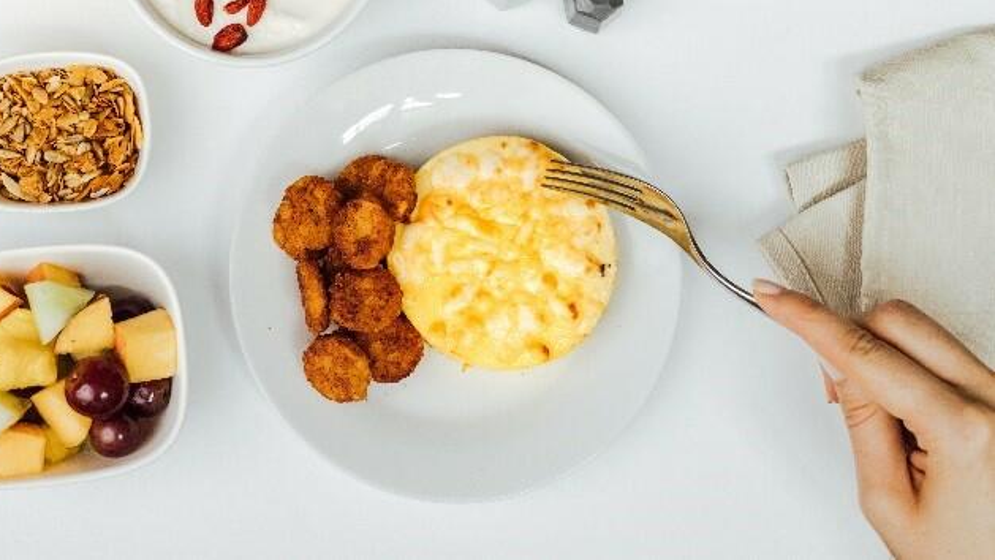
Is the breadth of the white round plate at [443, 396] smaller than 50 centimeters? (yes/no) Yes
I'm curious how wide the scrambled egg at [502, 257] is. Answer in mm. 113 millimeters
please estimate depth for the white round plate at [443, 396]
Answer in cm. 80.2 centimeters
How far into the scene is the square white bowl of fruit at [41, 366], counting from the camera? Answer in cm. 75.2 centimeters
